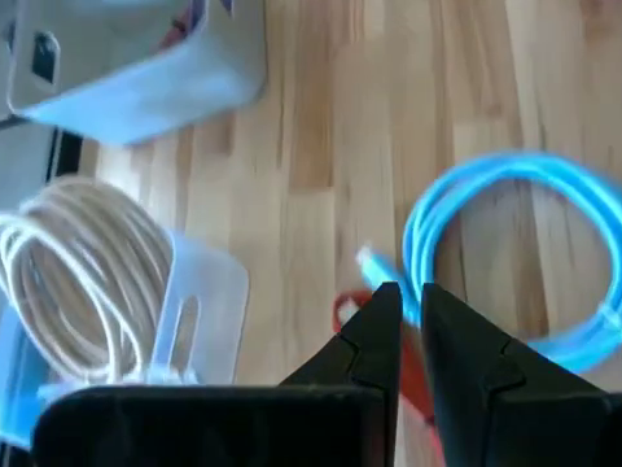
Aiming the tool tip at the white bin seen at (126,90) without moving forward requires 0.20 metres to the left and 0.05 metres up.
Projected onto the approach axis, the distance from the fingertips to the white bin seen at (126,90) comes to 0.23 metres.
